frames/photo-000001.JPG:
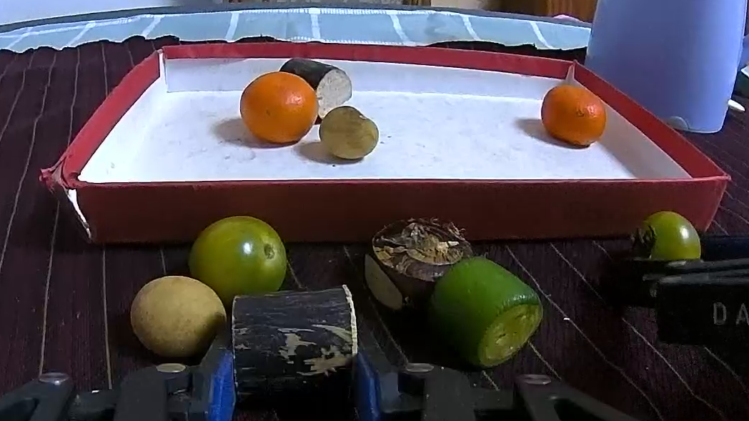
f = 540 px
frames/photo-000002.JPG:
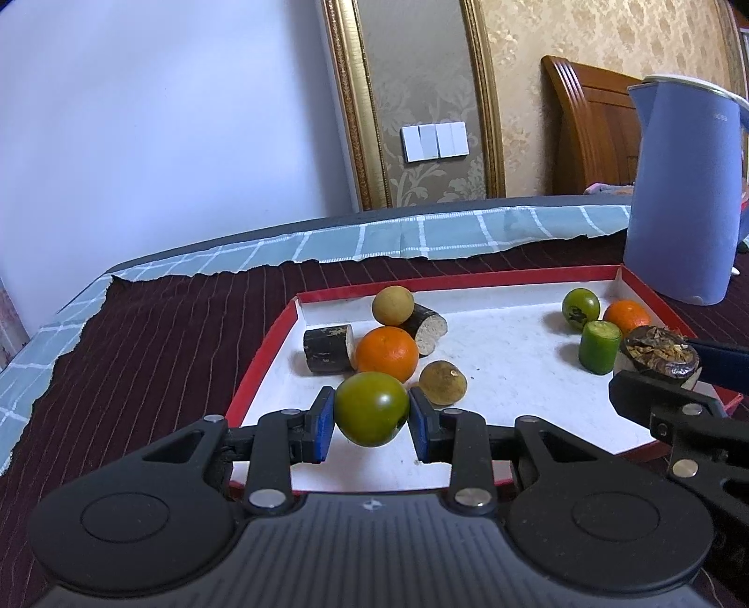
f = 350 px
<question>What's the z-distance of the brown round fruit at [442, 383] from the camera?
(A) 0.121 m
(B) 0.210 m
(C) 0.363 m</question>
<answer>(B) 0.210 m</answer>
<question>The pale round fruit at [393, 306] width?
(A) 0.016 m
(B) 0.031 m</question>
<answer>(B) 0.031 m</answer>
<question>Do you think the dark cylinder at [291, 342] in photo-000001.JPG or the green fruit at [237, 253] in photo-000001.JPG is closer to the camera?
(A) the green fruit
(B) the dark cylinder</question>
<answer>(B) the dark cylinder</answer>
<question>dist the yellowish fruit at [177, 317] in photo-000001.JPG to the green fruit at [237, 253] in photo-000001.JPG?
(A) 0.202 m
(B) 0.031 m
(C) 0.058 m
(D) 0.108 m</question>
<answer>(B) 0.031 m</answer>
